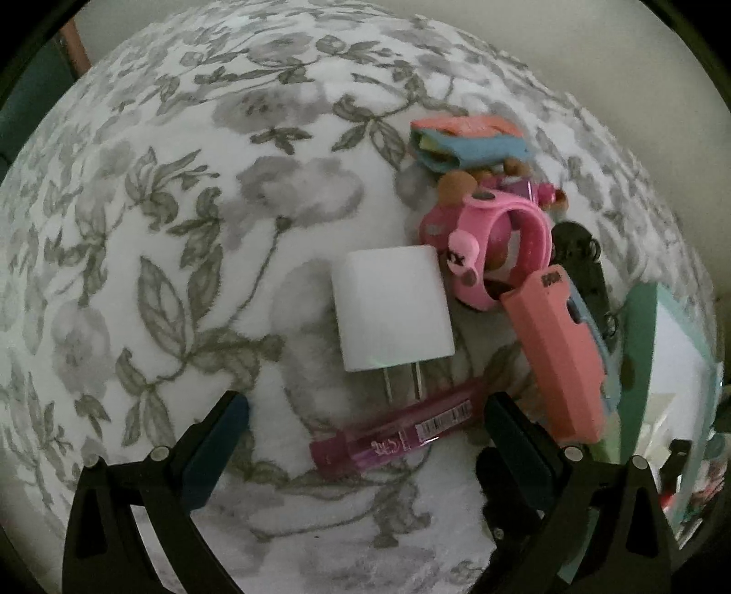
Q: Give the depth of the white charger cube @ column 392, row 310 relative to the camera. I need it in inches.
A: That's 4 in.
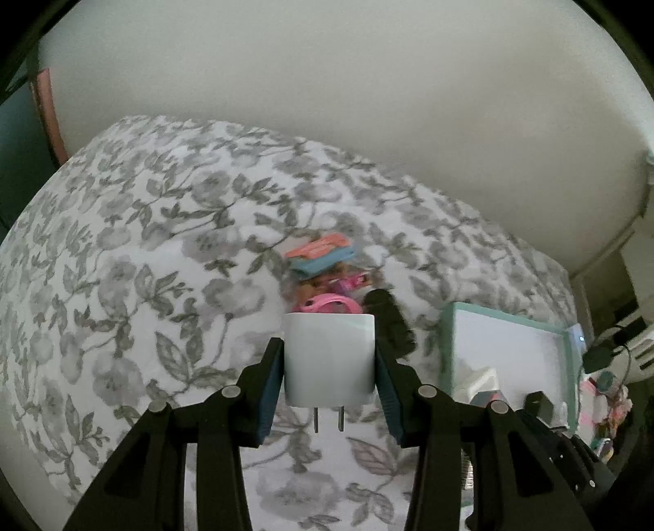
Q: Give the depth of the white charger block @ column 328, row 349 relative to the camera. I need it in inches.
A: That's 4 in.
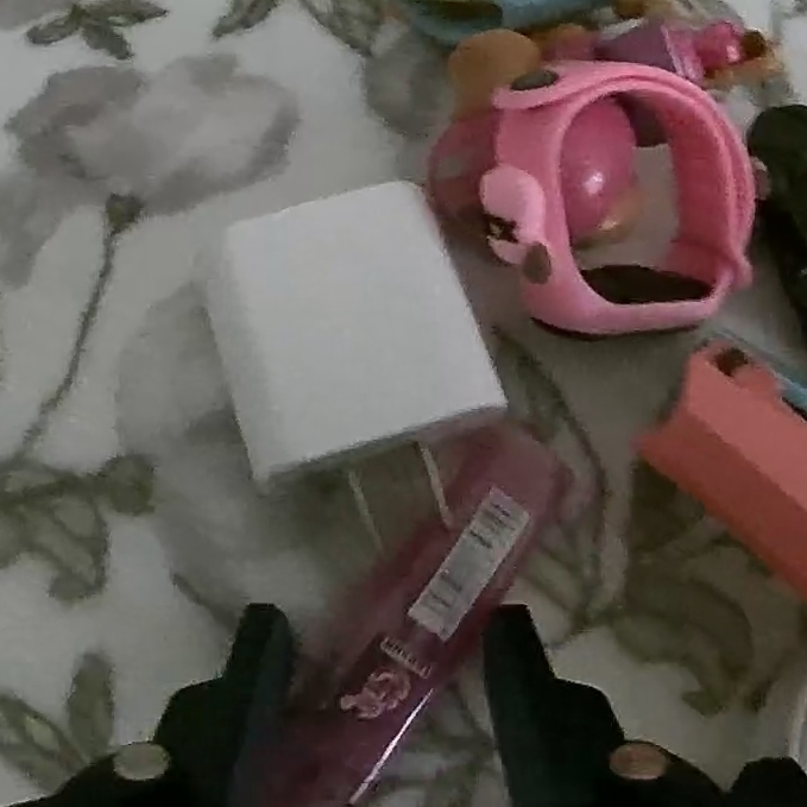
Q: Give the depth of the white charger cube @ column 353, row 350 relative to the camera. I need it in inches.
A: That's 4 in.
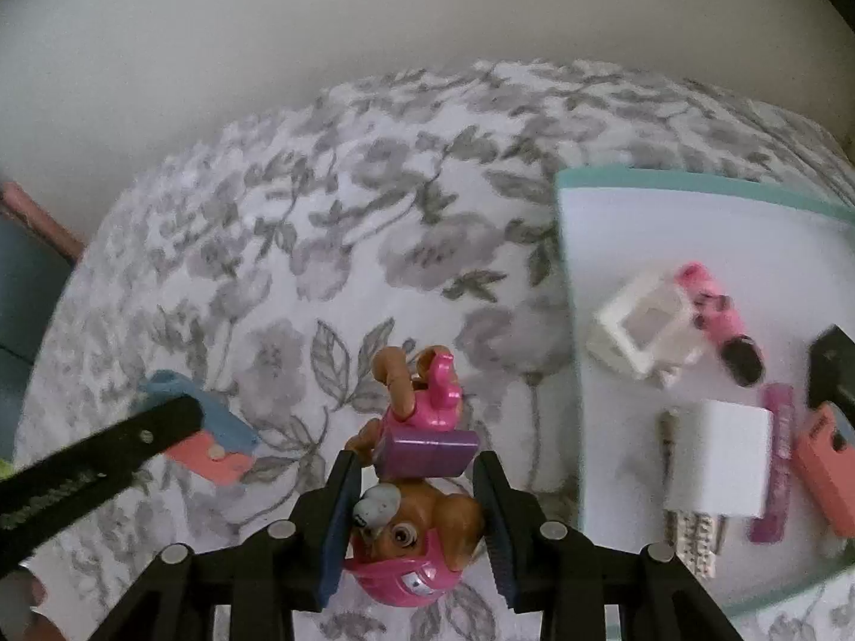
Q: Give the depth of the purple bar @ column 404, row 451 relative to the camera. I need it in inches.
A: That's 4 in.
